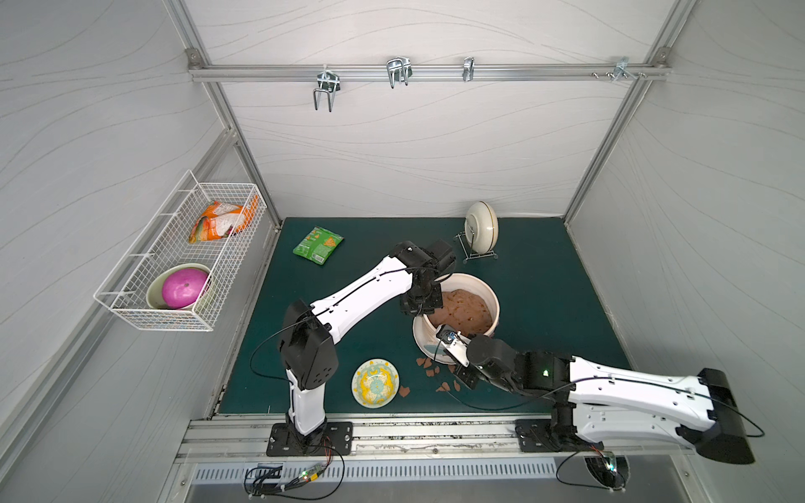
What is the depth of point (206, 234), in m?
0.725
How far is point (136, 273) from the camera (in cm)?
59.2
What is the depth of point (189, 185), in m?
0.759
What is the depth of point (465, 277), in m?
0.874
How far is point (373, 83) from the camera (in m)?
0.858
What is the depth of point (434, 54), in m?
0.810
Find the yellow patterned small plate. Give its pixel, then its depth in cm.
(375, 380), 83.1 cm
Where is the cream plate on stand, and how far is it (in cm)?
(481, 225), 99.0 cm
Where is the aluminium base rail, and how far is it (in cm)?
(204, 439), 76.2 cm
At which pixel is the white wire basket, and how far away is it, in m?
(180, 276), 0.593 m
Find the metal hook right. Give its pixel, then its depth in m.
(621, 67), 0.783 m
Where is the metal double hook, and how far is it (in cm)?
(327, 81), 79.6 cm
